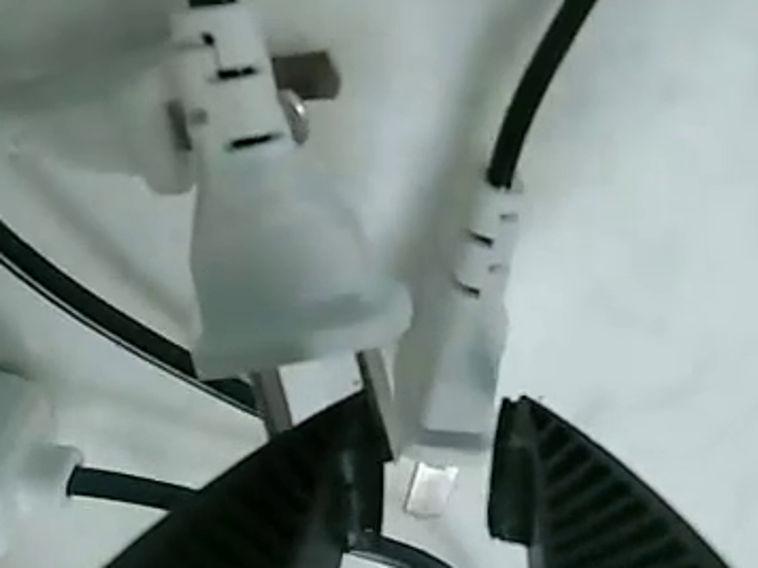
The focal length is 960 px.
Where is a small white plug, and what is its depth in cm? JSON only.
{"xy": [450, 354], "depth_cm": 12.8}
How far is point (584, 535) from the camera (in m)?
0.10
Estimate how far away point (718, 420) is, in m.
0.15
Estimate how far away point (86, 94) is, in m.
0.11
